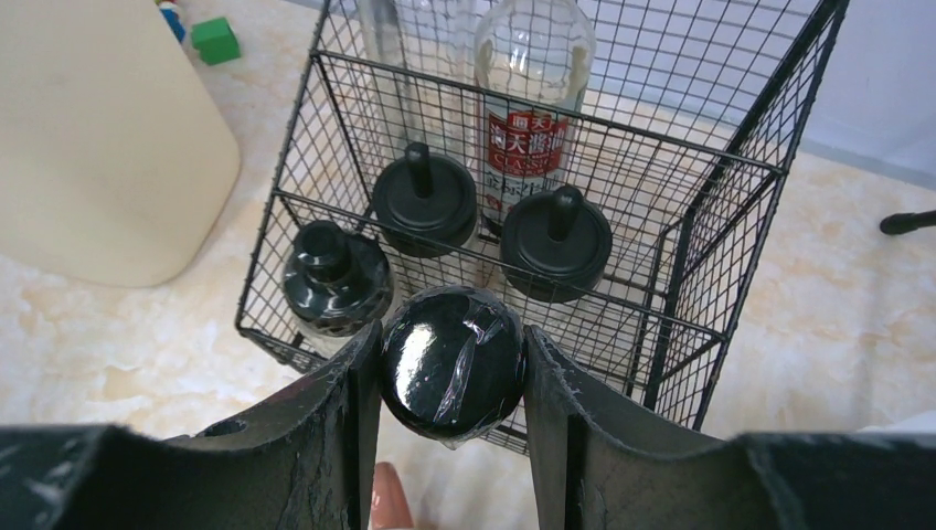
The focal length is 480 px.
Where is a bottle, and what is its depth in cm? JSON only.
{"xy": [339, 292], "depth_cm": 24.6}
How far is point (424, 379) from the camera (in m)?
0.12
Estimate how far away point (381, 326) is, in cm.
13.9
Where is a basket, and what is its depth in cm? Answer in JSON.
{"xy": [690, 120], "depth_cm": 48.7}
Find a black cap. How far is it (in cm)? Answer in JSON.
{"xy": [556, 229], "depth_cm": 25.0}
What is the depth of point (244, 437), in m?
0.07
